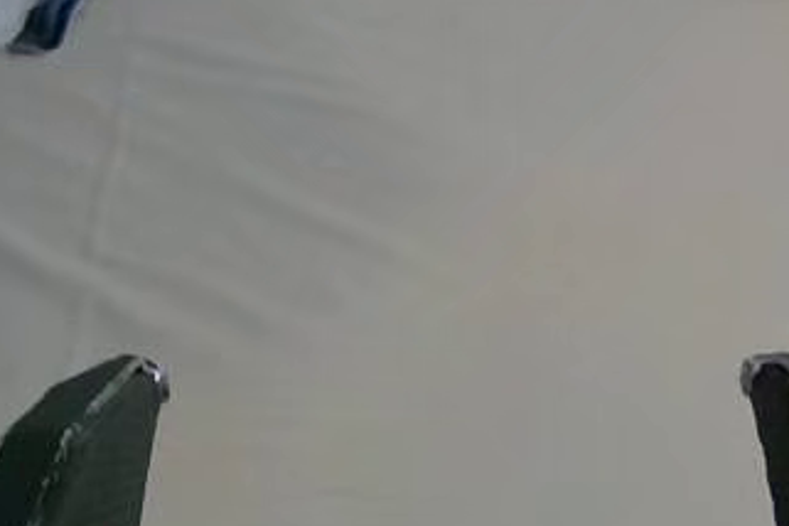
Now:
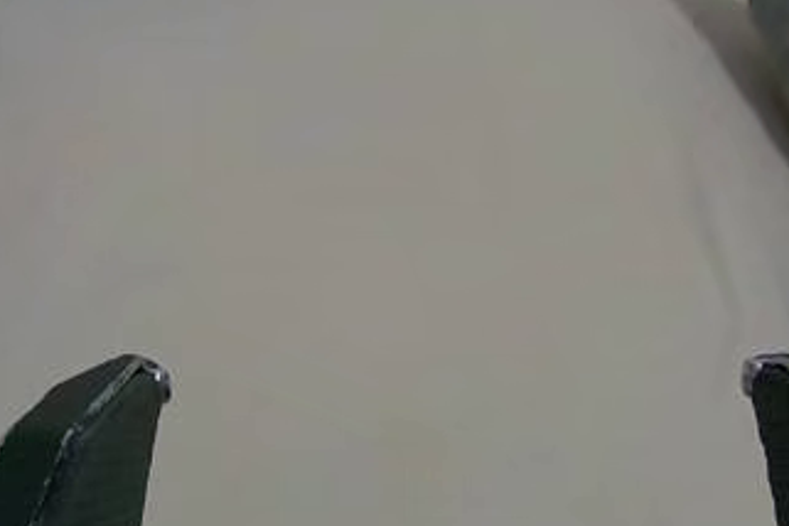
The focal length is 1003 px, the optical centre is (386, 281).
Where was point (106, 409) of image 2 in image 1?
on the gripper
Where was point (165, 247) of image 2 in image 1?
[669, 369]
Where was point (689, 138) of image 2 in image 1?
out of view
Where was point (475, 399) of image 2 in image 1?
out of view
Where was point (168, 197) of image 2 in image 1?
[651, 319]
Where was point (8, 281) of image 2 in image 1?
[533, 391]
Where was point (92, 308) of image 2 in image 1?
[624, 426]
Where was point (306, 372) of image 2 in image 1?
out of view
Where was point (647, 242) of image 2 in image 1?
out of view
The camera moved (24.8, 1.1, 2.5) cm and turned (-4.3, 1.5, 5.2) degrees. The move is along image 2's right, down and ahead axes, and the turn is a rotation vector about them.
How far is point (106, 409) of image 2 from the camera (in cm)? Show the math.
Same point in image 1: it moves with the camera, so can't triangulate
Depth ≈ 9.3 cm
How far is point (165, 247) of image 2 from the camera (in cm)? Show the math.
Same point in image 1: (669, 369)
Lens distortion: small
Without the rotation = (669, 369) rotated by (4.3, -1.5, -5.2) degrees = (643, 269)
Shift in x = 643 − 165 = 478 px
Pixels from centre = 643 − 386 = 257 px
Depth = (focal length × move right − pixels from centre × move ahead) ÷ shift = (1003 × 24.8 − 257 × 2.5) ÷ 478 = (24874.4 − 642.5) ÷ 478 = 24231.9 ÷ 478 = 50.7 cm
